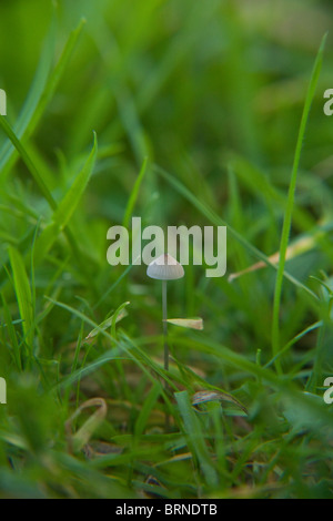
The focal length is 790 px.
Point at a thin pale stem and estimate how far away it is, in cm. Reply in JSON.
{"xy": [165, 339], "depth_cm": 22.7}
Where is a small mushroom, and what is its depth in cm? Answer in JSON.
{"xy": [164, 275], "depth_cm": 23.3}
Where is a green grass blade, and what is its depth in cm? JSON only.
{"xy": [292, 204], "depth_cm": 23.9}
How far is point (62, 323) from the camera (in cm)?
26.6
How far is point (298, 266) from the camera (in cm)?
29.9
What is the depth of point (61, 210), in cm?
25.3
